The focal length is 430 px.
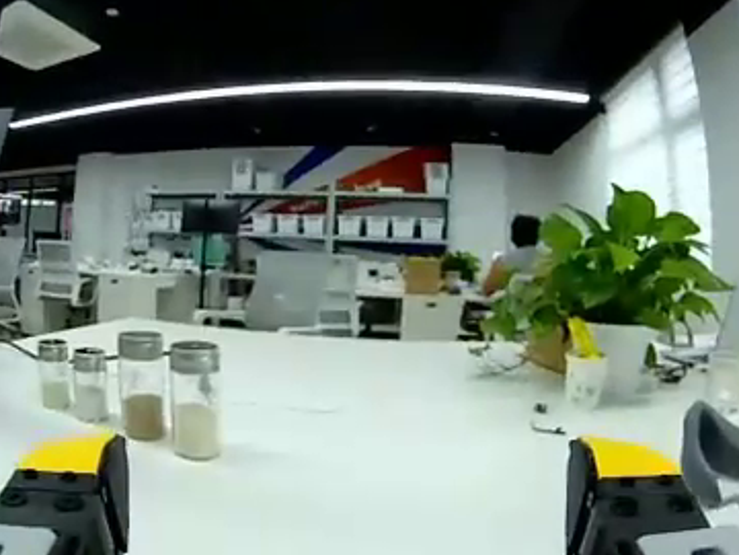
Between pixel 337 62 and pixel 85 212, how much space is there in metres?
3.652

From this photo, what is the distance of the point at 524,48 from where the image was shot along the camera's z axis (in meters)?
2.979

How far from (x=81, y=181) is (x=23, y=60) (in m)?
2.329

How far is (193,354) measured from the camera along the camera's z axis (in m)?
0.419

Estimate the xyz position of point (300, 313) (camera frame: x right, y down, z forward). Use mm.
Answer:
(-329, 174, 2072)

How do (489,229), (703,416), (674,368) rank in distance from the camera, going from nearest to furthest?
(703,416)
(674,368)
(489,229)

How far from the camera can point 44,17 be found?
1.929 m

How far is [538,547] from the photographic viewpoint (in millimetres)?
278

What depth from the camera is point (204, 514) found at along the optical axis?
312 mm

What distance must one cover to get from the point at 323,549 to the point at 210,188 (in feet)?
17.960

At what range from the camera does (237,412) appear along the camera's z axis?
1.908 ft

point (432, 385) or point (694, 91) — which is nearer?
point (432, 385)

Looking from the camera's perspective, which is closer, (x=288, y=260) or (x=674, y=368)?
(x=674, y=368)

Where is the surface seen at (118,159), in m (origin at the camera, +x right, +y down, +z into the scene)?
(-3.218, -1.475, 4.757)

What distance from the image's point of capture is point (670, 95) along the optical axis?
2446mm

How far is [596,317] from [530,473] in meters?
0.377

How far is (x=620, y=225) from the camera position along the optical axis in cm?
65.4

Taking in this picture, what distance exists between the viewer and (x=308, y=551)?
281 mm

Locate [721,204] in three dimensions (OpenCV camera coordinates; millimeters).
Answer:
(2159, -394, 1983)

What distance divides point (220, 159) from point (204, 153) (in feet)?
0.790

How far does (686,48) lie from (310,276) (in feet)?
9.608

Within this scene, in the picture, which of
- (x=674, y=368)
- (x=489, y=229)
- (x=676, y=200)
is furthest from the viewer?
(x=489, y=229)

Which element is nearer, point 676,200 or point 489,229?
point 676,200
